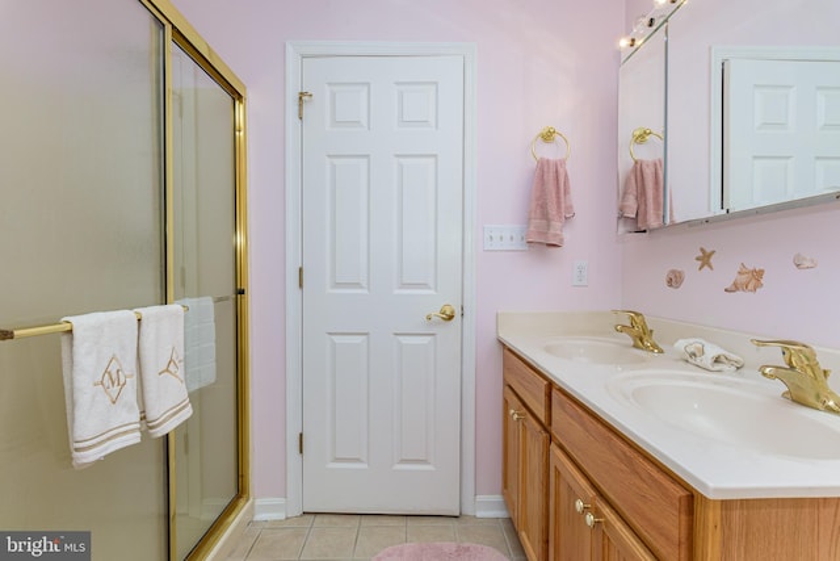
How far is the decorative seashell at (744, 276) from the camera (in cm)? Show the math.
Edge pixels: (726, 287), (762, 286)
Real span ≈ 11.3 cm
Apparent span = √((762 - 726)² + (287 - 286)²) = 36 px
Focal length ≈ 390 px
Distance from the camera = focal length · real span / apparent span = 390 · 11.3 / 36 = 122.4 cm
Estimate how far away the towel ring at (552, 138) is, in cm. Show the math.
Edge pixels: (530, 145), (570, 145)
Real span ≈ 18.5 cm
Apparent span = 570 - 530 = 40 px
Distance from the camera = focal length · real span / apparent span = 390 · 18.5 / 40 = 180.4 cm
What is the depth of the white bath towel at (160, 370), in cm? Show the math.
Edge pixels: (158, 305), (168, 433)
Real span ≈ 35.0 cm
Apparent span = √((168 - 158)² + (433 - 305)²) = 128 px
Distance from the camera = focal length · real span / apparent span = 390 · 35.0 / 128 = 106.6 cm
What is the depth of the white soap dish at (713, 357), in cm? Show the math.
Edge pixels: (675, 343), (741, 368)
Real span ≈ 20.7 cm
Apparent span = √((741 - 675)² + (368 - 343)²) = 71 px
Distance from the camera = focal length · real span / apparent span = 390 · 20.7 / 71 = 113.7 cm
